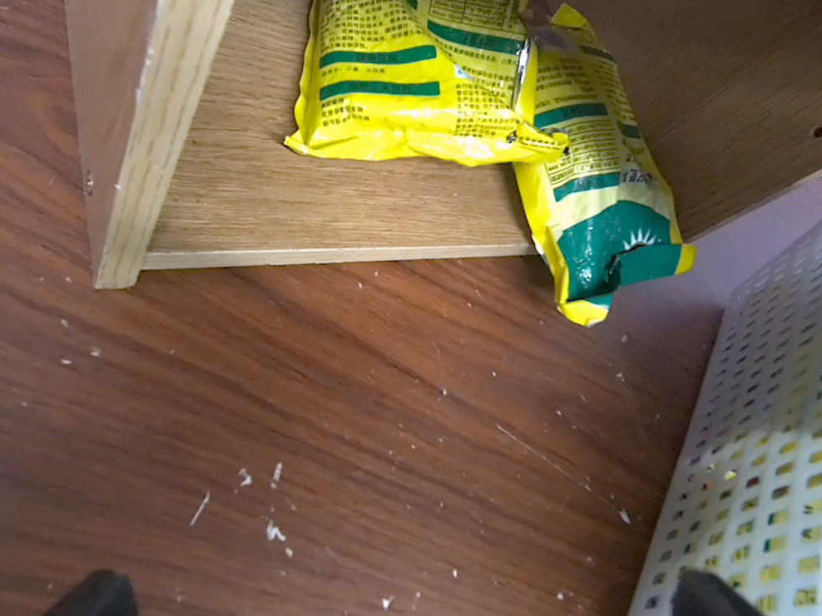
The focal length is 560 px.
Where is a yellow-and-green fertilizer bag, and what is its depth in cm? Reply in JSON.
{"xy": [420, 50], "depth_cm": 21.8}
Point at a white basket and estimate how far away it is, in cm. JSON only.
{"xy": [764, 514], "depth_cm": 19.3}
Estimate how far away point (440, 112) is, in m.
0.21
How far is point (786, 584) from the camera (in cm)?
16.2
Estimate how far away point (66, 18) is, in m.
0.21
